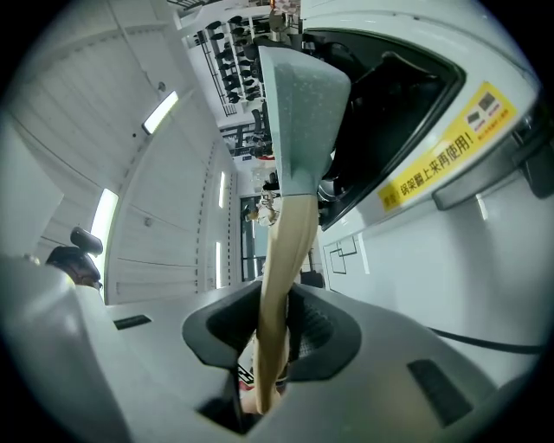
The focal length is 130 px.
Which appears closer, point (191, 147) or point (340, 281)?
point (340, 281)

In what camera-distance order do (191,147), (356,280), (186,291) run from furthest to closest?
(191,147) > (186,291) > (356,280)

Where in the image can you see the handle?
(281, 278)

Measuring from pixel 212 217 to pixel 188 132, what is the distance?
225.0cm

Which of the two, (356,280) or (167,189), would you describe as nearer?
(356,280)

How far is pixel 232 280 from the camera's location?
3877mm

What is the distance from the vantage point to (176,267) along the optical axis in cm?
189.8

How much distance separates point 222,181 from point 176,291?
3.076m

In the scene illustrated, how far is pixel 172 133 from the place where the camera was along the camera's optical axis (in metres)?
1.898

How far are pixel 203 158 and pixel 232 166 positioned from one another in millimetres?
1511

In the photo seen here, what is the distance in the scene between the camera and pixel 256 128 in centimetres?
178.9

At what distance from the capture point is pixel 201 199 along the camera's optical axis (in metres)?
3.028

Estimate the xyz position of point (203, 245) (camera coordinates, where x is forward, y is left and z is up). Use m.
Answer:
(2.725, 1.669, -0.591)

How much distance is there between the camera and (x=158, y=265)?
1.535 metres

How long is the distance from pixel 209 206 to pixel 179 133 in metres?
1.847

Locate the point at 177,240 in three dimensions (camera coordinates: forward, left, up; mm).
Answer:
(2049, 1841, -381)

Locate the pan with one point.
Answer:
[298,113]

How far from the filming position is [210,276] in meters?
2.916

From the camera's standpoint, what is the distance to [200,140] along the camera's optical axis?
294.9 centimetres
